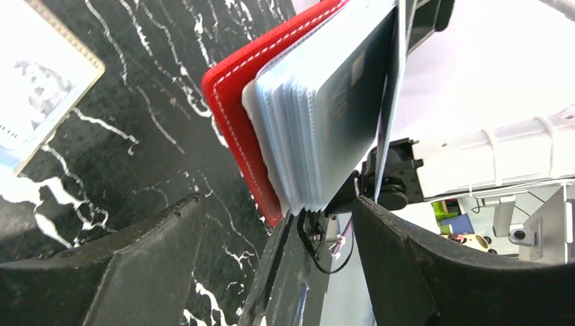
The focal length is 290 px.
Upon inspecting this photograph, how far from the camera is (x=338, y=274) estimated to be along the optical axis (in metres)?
0.471

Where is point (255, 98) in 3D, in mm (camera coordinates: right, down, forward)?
(-9, -22, 97)

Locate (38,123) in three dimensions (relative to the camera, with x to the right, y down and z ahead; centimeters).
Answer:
(-10.3, -1.8, 12.3)

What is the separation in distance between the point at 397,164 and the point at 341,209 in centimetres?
10.6

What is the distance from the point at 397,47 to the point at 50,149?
0.159m

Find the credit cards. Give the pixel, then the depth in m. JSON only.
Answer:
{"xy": [346, 102], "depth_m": 0.112}

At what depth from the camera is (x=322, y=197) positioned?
13.9cm

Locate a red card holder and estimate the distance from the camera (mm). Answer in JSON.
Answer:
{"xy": [233, 115], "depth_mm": 101}

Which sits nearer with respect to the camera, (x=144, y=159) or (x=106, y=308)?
(x=106, y=308)

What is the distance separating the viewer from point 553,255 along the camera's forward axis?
0.620 metres

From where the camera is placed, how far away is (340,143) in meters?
0.126

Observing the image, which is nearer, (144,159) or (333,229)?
(144,159)

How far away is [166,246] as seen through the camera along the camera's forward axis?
0.330ft

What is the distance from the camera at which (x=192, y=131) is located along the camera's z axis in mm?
227

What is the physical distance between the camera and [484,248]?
2.529 m

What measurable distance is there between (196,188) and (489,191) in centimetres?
68.0

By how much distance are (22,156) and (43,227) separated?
0.106 ft

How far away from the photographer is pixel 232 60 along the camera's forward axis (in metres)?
0.090

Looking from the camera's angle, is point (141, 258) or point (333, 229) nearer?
point (141, 258)
